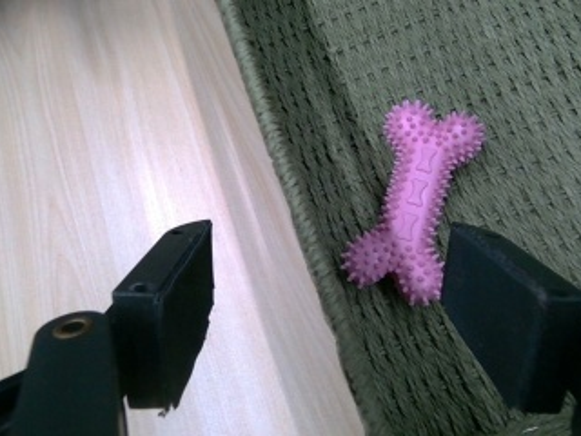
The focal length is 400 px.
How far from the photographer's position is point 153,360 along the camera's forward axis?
70mm

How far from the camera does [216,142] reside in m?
0.28

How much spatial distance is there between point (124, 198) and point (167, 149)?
0.155 feet

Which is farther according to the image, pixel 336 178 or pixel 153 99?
pixel 153 99

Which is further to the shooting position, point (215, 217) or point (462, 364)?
point (215, 217)

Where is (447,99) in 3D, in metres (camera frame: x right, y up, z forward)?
(0.105, 0.080, 0.263)

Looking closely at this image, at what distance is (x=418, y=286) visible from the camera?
0.680 ft

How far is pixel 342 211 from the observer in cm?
25.2

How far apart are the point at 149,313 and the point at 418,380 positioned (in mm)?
198

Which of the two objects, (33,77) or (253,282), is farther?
(33,77)

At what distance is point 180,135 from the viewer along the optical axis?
0.953 feet

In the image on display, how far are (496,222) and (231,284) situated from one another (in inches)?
6.68

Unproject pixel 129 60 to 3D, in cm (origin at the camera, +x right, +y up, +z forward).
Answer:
(-12.9, 12.6, 31.4)

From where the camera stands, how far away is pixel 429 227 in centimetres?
21.8

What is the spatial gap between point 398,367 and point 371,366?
1.5 cm

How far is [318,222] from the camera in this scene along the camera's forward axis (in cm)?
25.5

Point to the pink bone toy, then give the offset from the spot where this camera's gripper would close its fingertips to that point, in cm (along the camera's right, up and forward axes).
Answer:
(416, 211), offset (6.1, 1.0, 10.6)

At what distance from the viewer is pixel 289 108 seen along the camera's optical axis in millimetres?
277
